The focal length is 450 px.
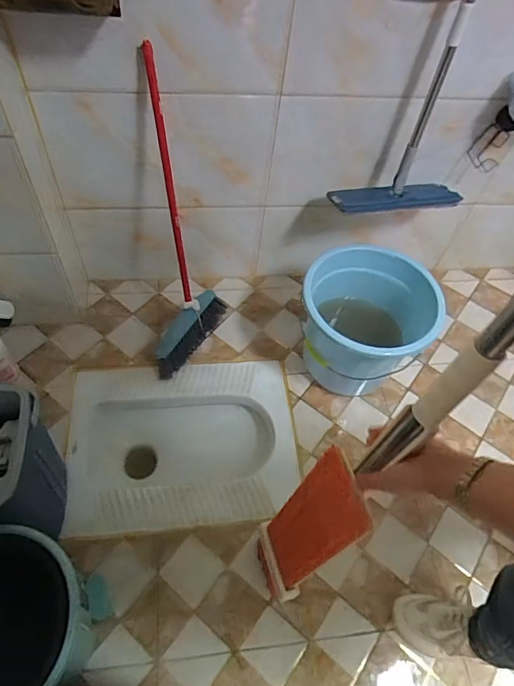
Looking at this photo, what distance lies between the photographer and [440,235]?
4.429 feet

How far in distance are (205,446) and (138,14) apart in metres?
0.996

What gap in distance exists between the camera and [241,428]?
1279 millimetres

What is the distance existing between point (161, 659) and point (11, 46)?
1.167 meters

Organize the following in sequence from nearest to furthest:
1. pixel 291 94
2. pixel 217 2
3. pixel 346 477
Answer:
pixel 346 477 < pixel 217 2 < pixel 291 94

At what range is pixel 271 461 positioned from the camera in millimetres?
1125

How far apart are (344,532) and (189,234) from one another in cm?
87.4

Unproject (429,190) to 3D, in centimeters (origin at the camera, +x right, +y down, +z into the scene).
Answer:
(42.8, -38.1, 112.1)

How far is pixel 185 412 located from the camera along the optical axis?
1.232 m

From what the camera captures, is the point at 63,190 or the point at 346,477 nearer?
the point at 346,477

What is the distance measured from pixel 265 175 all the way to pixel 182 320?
42.1cm

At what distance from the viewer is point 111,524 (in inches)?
38.28

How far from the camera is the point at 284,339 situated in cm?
128.8

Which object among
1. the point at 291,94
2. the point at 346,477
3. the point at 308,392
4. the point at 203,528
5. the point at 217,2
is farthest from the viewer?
the point at 308,392

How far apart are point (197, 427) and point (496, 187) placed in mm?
1031

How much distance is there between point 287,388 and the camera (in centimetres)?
121.4

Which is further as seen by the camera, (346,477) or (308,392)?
(308,392)

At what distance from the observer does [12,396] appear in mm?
766

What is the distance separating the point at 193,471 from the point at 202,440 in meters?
0.090

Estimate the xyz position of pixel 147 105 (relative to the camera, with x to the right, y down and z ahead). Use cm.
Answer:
(-23.0, -49.9, 92.4)

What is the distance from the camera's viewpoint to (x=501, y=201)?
1257 mm

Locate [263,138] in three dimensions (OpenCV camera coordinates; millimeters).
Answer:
(14, -464, 1010)

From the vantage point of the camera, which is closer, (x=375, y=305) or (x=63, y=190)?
(x=63, y=190)
